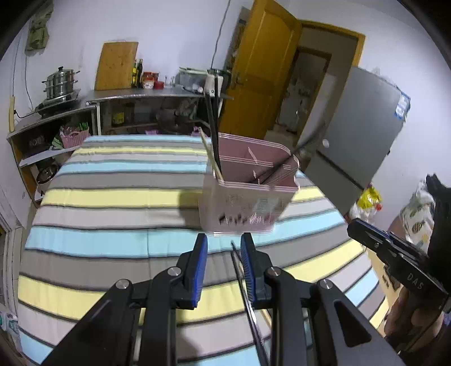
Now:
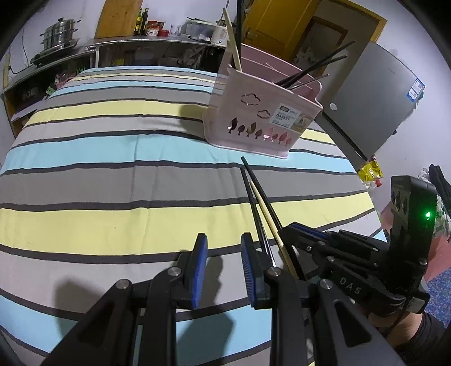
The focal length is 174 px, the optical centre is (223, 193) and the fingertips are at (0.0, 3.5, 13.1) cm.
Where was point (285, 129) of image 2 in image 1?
[267, 212]
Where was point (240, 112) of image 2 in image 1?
[227, 208]
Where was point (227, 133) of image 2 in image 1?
[219, 224]
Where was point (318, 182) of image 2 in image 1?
[302, 246]
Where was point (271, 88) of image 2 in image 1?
[249, 190]
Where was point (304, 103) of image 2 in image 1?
[280, 193]
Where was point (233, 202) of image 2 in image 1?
[224, 281]
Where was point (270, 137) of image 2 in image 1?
[255, 220]
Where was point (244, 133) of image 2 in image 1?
[232, 222]
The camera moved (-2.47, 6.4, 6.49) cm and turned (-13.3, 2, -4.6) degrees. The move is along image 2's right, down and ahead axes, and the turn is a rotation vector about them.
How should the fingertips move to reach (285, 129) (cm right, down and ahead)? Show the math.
In image 1: (267, 212)
Lens distortion: too large to triangulate
Estimated depth: about 22.7 cm
Right of the camera: about 8.9 cm
Down from the camera: about -9.2 cm
From the fingertips = (right, down, depth) - fingertips = (8.9, -9.2, 22.7) - (0.0, 3.5, 13.1) = (8.9, -12.7, 9.6) cm
Between the fingers? no
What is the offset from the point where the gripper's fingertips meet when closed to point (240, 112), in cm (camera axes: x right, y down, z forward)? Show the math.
In image 1: (227, 208)
Lens distortion: too large to triangulate
Estimated depth: about 19.9 cm
Right of the camera: about 2.1 cm
Down from the camera: about -10.1 cm
From the fingertips = (right, down, depth) - fingertips = (2.1, -10.1, 19.9) - (0.0, 3.5, 13.1) = (2.1, -13.6, 6.8) cm
Between the fingers? no
